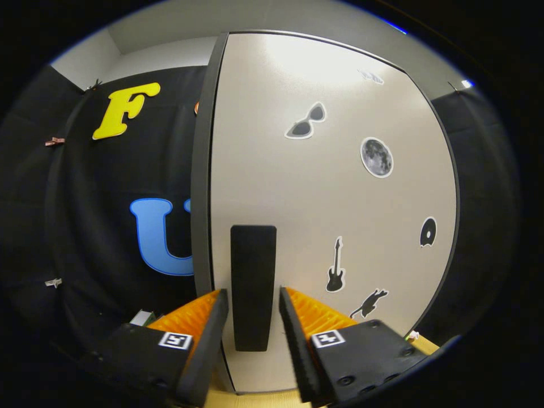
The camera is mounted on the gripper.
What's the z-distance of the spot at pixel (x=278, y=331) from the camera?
It's roughly 13.7 centimetres from the lens.
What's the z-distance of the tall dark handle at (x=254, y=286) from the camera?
It's roughly 13.3 centimetres from the lens.
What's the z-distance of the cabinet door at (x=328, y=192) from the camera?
It's roughly 14.9 centimetres from the lens.
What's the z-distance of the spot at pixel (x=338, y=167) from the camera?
It's roughly 14.8 centimetres from the lens.
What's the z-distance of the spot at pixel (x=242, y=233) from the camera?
It's roughly 13.8 centimetres from the lens.
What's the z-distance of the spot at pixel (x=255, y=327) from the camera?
It's roughly 13.0 centimetres from the lens.
